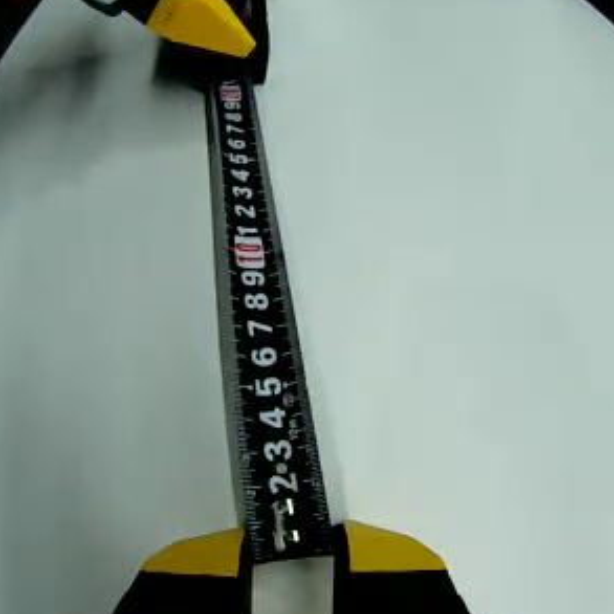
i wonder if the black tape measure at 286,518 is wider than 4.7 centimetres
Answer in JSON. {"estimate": false}
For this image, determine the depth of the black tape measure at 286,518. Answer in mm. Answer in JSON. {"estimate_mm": 105}
